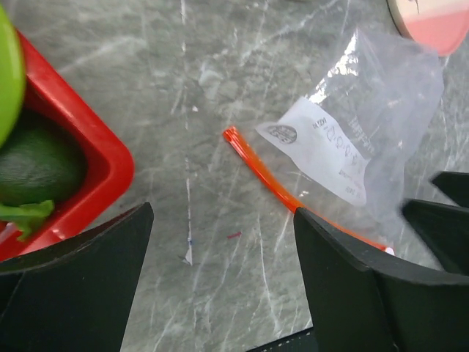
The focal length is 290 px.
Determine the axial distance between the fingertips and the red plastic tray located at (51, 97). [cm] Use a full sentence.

The axial distance from the jaws to the red plastic tray located at (51, 97) is 4.5 cm.

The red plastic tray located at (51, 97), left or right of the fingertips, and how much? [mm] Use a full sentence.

With respect to the gripper tips, the lateral displacement of the red plastic tray located at (51, 97) is 91 mm to the left.

